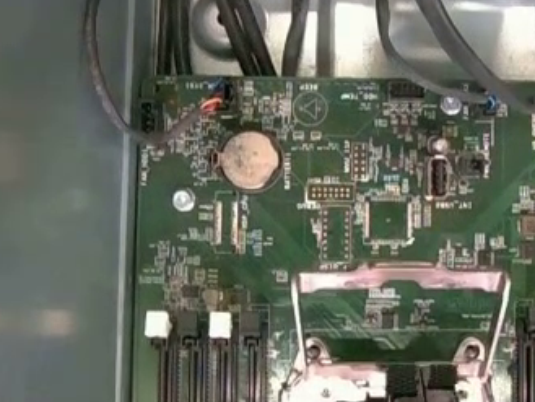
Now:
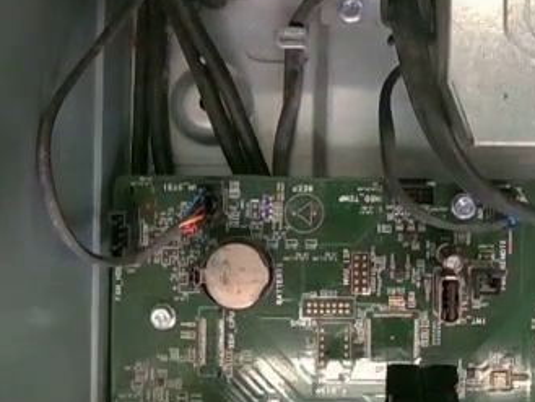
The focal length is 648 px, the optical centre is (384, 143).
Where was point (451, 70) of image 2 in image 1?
out of view
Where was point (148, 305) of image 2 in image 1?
[171, 189]
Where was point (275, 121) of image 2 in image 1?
[284, 34]
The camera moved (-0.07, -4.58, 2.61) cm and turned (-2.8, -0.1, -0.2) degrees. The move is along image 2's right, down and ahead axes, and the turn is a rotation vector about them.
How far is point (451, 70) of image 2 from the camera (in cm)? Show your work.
In image 1: out of view, so can't triangulate
Depth by eye ~ 12.4 cm
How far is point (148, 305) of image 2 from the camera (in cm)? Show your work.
In image 1: (171, 189)
Lens distortion: small
Corrected for the turn = (171, 189) rotated by (2.8, 0.1, 0.2) degrees = (173, 157)
Shift in y = 157 - 305 = -148 px
Pixels from centre = 157 - 143 = 14 px
Depth = (focal length * move down - pixels from centre * move ahead) / shift = (648 * (-4.58) - 14 * 2.61) / (-148) = (-2967.84 - 36.54) / (-148) = -3004.38 / (-148) = 20.3 cm
